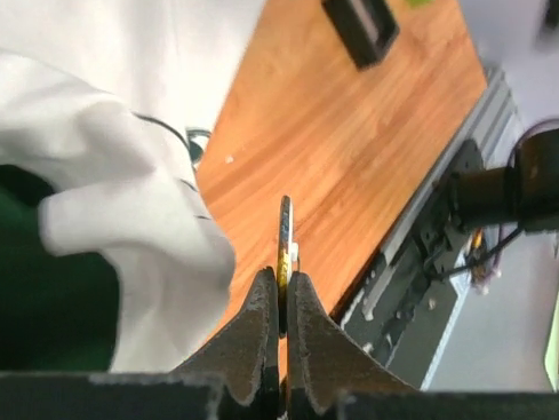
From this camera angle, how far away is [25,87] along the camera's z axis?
0.443ft

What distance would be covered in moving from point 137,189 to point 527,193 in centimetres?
41.8

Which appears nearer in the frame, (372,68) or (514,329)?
(372,68)

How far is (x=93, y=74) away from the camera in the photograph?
25.0 centimetres

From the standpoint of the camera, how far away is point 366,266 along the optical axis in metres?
0.422

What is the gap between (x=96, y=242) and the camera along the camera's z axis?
0.129m

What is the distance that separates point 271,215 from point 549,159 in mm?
276

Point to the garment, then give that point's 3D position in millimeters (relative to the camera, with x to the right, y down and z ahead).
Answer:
(127, 213), at (-39, 1, 128)

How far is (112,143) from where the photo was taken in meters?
0.138

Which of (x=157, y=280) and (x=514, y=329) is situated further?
(x=514, y=329)

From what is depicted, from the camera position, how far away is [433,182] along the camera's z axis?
51.9 centimetres

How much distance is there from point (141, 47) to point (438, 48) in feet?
1.352

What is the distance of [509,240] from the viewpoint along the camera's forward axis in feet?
1.698

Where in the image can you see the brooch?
(285, 244)

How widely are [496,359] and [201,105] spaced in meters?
0.470

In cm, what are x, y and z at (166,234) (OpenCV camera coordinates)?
(-3.0, 0.7, 13.4)

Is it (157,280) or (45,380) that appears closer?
(45,380)

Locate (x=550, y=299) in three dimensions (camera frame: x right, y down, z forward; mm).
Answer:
(411, 135, 735)

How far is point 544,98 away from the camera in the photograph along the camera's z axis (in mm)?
731
